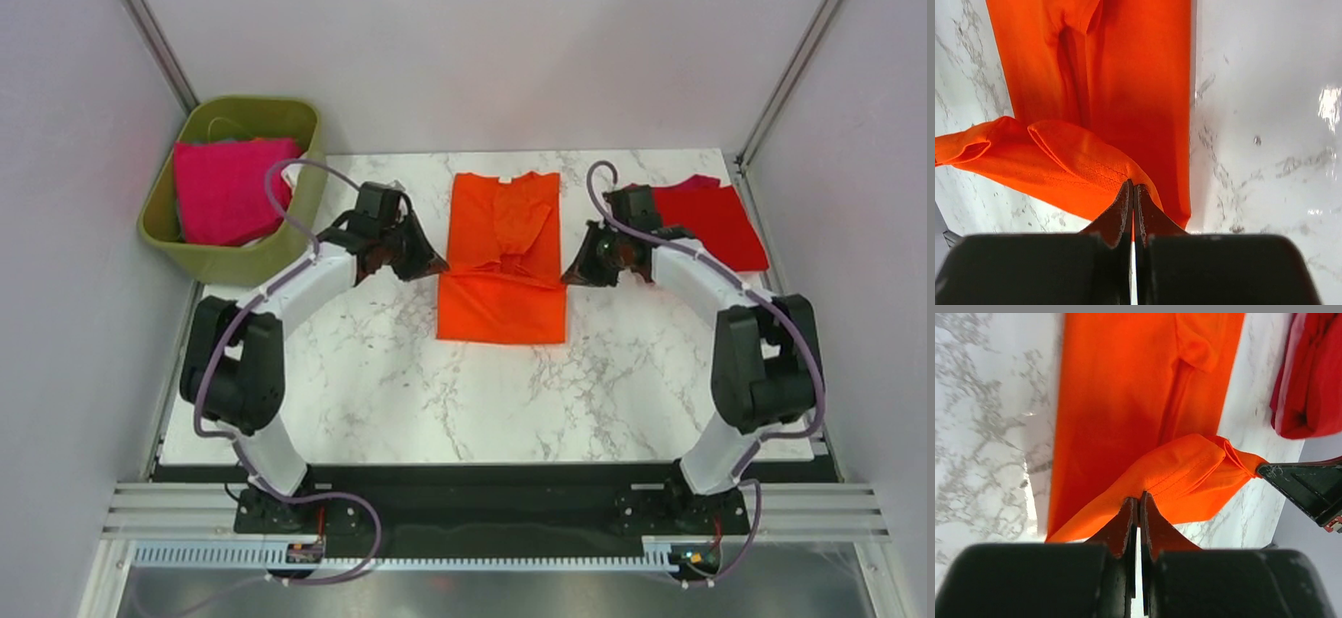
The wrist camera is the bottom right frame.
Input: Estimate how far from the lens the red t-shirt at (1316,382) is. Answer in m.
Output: About 0.378 m.
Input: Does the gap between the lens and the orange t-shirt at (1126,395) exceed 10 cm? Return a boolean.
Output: true
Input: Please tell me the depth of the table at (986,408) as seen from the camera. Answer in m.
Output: The depth is 0.180 m.
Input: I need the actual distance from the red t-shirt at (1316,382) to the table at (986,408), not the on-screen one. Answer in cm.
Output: About 43.9 cm, straight-line.
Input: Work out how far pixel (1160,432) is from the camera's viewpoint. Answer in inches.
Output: Approximately 11.1 in.
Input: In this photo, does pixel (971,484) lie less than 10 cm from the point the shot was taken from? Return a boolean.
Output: false
